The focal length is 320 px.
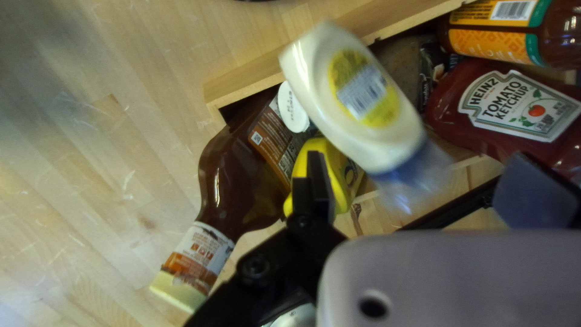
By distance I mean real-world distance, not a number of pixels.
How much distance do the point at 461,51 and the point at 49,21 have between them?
1.097ft

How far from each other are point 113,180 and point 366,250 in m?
0.30

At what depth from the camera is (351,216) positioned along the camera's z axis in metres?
0.42

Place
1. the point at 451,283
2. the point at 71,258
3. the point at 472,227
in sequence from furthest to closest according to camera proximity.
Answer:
the point at 472,227, the point at 71,258, the point at 451,283

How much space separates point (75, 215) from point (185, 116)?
0.505ft

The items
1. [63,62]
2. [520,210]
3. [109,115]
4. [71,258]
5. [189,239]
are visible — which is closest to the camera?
[520,210]

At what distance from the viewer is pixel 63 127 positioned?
11.30 inches

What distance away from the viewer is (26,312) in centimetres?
35.5

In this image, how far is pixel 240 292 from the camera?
0.10 metres

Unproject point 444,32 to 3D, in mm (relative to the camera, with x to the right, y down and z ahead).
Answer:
(133, -105, 264)

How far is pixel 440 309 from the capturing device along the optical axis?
68mm

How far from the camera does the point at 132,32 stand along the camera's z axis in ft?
0.89

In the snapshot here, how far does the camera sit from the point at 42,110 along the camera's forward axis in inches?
10.91

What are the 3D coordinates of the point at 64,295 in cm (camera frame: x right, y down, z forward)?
(-24.9, 15.6, 35.9)

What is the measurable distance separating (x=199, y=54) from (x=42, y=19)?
12.0 centimetres

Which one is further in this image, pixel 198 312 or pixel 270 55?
pixel 270 55

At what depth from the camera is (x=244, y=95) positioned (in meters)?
0.25

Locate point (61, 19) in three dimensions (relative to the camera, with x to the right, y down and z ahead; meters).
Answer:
(-0.178, -0.111, 0.254)

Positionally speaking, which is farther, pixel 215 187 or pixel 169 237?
pixel 169 237

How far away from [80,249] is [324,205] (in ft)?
1.09

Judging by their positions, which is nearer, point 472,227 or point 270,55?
point 270,55

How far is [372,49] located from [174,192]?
0.798ft

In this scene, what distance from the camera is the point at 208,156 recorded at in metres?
0.23
